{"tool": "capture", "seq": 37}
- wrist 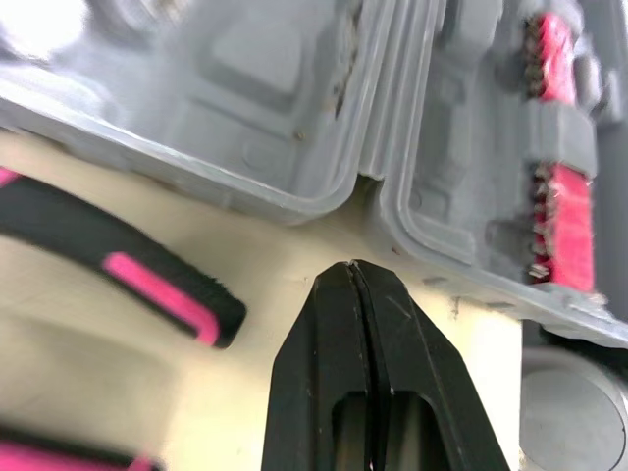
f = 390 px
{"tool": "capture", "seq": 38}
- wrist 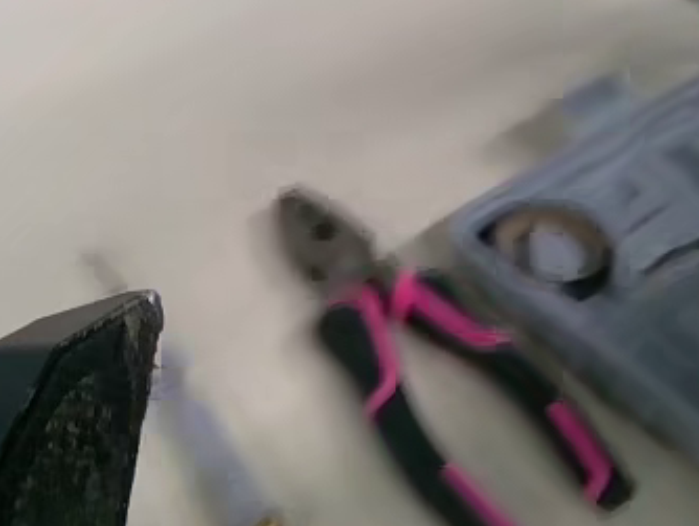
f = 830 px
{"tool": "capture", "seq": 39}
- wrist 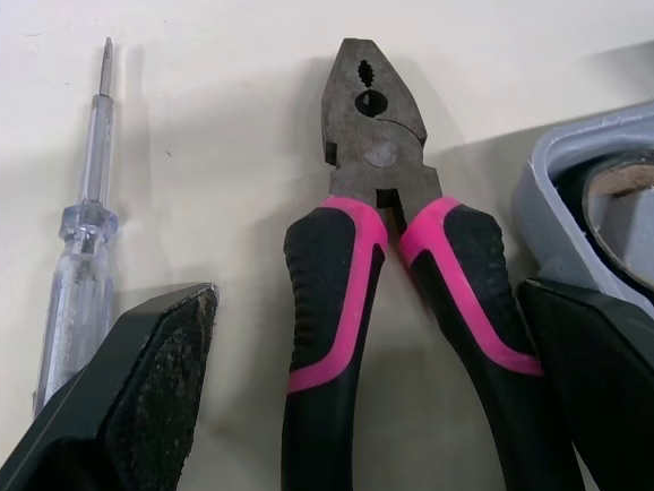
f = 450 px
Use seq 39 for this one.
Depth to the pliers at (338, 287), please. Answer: approximately 88 mm
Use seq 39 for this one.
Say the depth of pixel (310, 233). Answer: approximately 91 mm
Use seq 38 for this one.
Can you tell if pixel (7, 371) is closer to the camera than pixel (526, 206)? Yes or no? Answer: yes
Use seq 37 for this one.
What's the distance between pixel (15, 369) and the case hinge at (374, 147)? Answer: approximately 97 mm
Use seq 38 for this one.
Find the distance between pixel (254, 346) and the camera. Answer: approximately 256 mm
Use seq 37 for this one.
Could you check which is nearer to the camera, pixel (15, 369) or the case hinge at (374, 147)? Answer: pixel (15, 369)
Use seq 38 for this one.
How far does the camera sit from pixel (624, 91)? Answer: approximately 344 mm
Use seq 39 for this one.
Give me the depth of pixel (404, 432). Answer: approximately 94 mm
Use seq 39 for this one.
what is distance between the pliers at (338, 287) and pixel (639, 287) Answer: approximately 67 mm
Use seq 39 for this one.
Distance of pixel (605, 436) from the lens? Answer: approximately 68 mm
